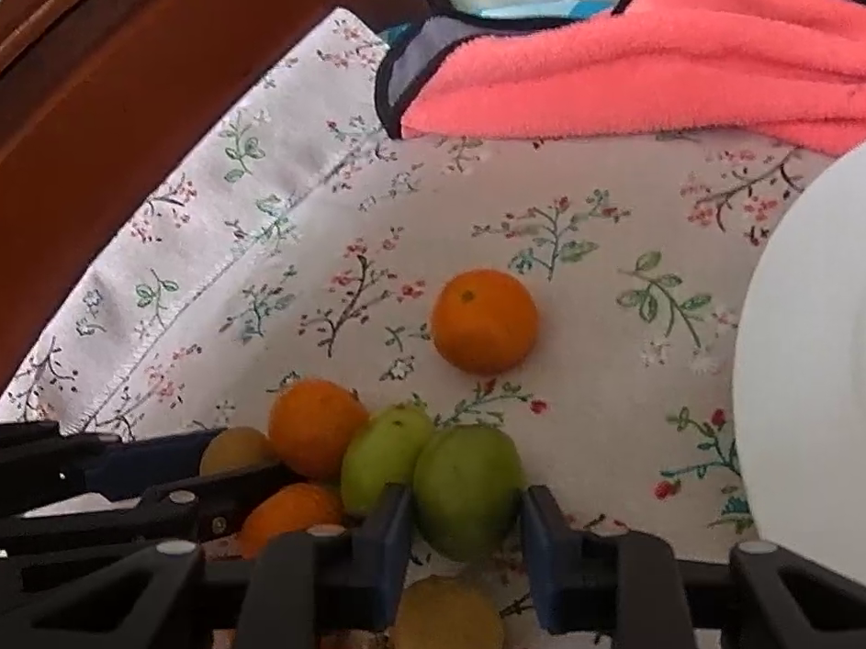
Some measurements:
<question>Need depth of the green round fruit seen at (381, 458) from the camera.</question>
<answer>6.8 inches</answer>
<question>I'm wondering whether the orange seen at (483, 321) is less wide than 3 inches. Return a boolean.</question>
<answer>true</answer>
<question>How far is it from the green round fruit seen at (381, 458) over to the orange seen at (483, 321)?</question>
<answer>2.1 inches</answer>
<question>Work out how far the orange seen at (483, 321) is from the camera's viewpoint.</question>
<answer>8.0 inches</answer>
